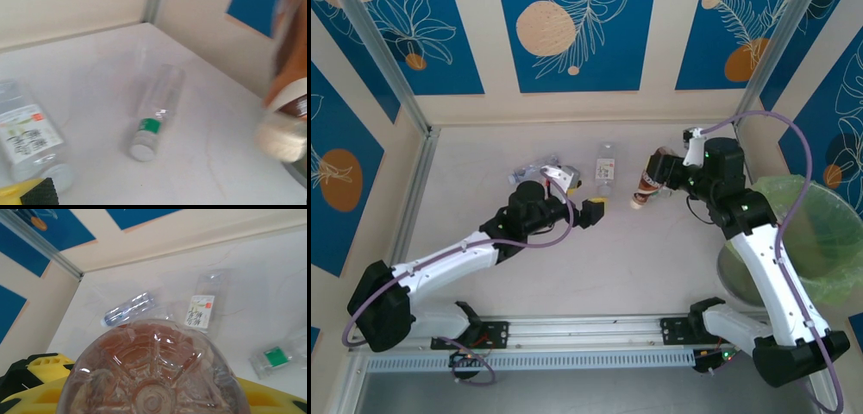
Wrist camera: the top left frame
[INFO] depth at the slimmer green-labelled bottle at pixel (154, 114): 0.419 m.
[INFO] required lateral move for the slimmer green-labelled bottle at pixel (154, 114): Left.
